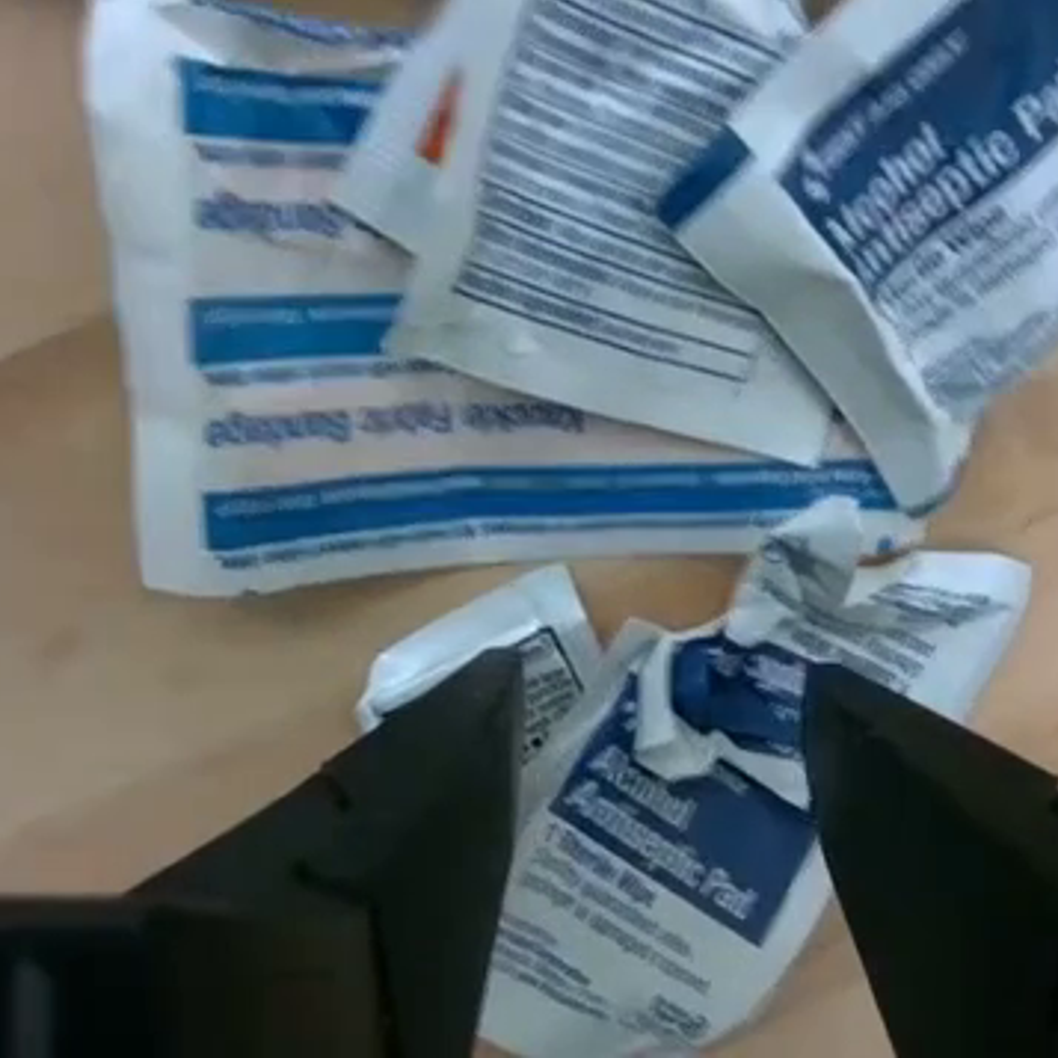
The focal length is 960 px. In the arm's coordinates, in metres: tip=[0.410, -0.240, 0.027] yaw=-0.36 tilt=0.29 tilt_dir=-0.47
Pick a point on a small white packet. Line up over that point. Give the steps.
Small white packet: pixel (529, 617)
Going straight down, the gripper lands at: (639, 680)
Gap right in the image ~ -0.013 m
Gap up in the image ~ 0.009 m
Image right, in the arm's axes = (cos(yaw), sin(yaw)) = (cos(-0.36), sin(-0.36)) = (0.936, -0.352)
Image up, in the arm's axes = (-sin(yaw), cos(yaw)) = (0.352, 0.936)
Move = gap right * image right + gap up * image up = -0.013 * (0.936, -0.352) + 0.009 * (0.352, 0.936) = (-0.009, 0.013) m
Target = tip + move = (0.410, -0.240) + (-0.009, 0.013) = (0.401, -0.227) m
Length of the move = sqrt((-0.009)**2 + 0.013**2) = 0.016 m
Lined up already (within 0.02 m)? 0.016 < 0.02, so yes
